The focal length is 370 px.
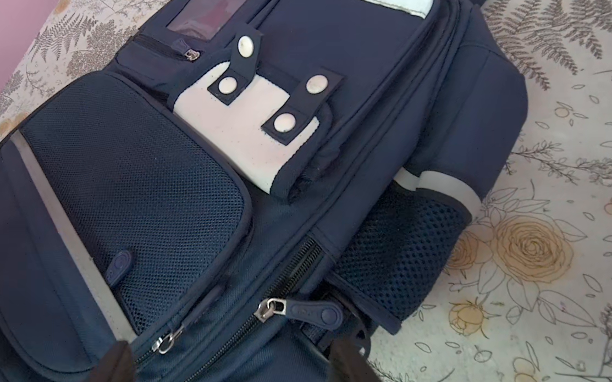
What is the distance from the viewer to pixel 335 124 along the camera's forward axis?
0.737 feet

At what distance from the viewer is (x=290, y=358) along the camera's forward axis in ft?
0.661

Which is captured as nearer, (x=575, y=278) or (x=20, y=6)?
(x=575, y=278)

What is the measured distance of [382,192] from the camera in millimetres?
231

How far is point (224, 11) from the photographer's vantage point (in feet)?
1.018

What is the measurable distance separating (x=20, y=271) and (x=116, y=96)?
14.3 cm

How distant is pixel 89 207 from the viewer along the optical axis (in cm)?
23.8

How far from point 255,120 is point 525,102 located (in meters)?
0.166

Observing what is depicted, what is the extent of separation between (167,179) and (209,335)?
0.310 ft

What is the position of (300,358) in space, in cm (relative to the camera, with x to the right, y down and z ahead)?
(-0.5, 8.0, 20.3)

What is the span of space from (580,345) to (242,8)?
0.302m

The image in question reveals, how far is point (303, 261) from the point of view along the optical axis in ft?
0.655

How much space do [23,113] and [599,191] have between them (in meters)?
0.649

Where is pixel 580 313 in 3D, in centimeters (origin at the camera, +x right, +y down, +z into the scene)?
(14.6, 6.1, 24.7)

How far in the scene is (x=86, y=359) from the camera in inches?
7.48

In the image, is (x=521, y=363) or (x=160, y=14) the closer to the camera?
(x=521, y=363)

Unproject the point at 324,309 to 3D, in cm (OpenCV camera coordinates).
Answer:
(0.7, 5.5, 20.0)

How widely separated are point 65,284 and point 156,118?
4.77 inches

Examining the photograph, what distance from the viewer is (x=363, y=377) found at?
8.5cm

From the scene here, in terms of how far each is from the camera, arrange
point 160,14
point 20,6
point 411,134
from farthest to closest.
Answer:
point 20,6 → point 160,14 → point 411,134

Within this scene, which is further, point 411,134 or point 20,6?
point 20,6

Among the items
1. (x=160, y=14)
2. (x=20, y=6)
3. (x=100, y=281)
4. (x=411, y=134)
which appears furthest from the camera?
(x=20, y=6)

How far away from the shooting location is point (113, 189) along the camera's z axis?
0.239 meters
